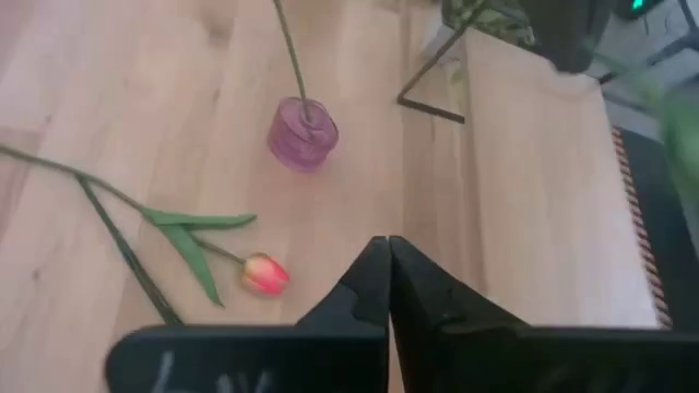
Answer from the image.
Q: width of the pink vase seen at <301, 138>?
A: Roughly 68 millimeters.
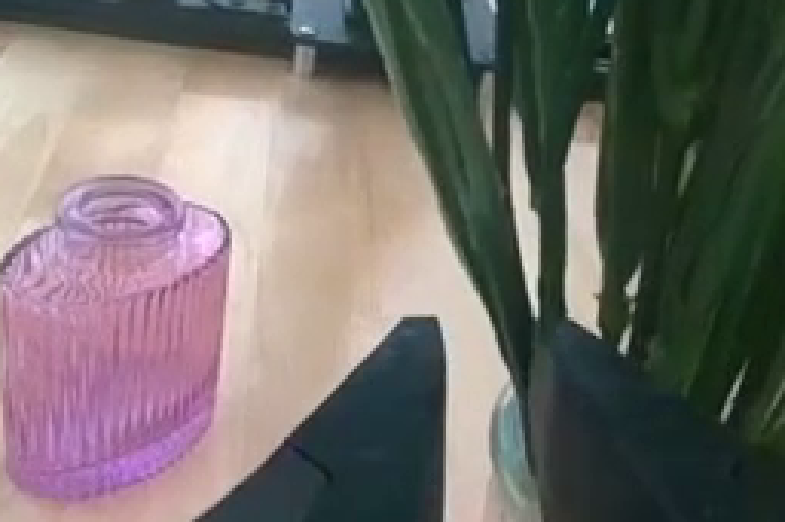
Q: width of the vase seen at <117, 276>?
A: Roughly 60 millimeters.
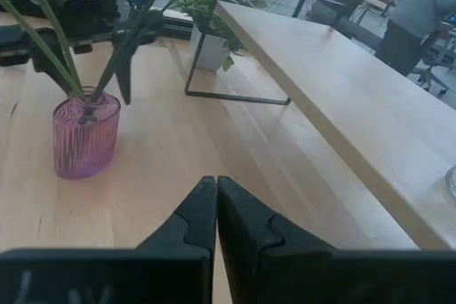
Q: width of the purple vase seen at <85, 121>?
A: Roughly 58 millimeters.
